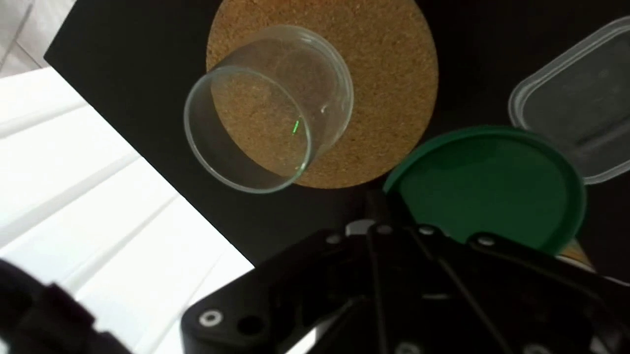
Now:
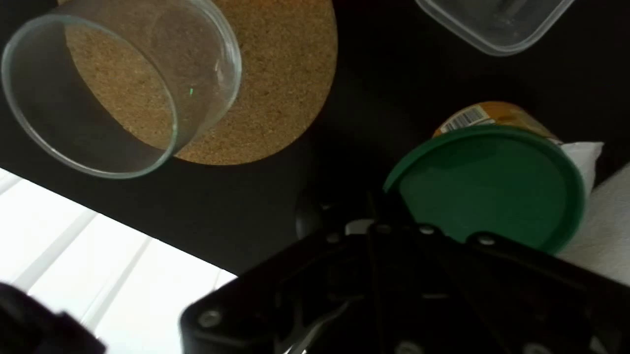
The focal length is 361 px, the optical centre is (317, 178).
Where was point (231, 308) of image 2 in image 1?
on the gripper
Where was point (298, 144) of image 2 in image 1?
[361, 187]
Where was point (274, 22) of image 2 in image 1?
[384, 89]
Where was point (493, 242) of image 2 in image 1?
on the gripper
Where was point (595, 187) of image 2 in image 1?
hidden
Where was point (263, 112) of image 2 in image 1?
[344, 153]
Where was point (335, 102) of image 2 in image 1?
hidden
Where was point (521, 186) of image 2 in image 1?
moved
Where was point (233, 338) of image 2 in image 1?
on the gripper
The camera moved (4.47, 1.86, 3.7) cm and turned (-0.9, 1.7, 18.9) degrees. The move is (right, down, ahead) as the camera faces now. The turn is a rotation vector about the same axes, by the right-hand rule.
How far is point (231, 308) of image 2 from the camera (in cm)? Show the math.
In image 1: it moves with the camera, so can't triangulate
Depth ≈ 8.9 cm
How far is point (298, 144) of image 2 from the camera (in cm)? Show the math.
In image 1: (361, 187)
Lens distortion: small
Corrected for the turn = (361, 187) rotated by (0.9, -1.7, -18.9) degrees = (350, 168)
Parallax in x = 350 − 298 = 52 px
Pixels from centre = 350 − 317 = 33 px
Depth = (focal length × move right − pixels from centre × move ahead) ÷ parallax = (361 × 4.47 − 33 × 3.7) ÷ 52 = (1613.67 − 122.1) ÷ 52 = 1491.57 ÷ 52 = 28.7 cm
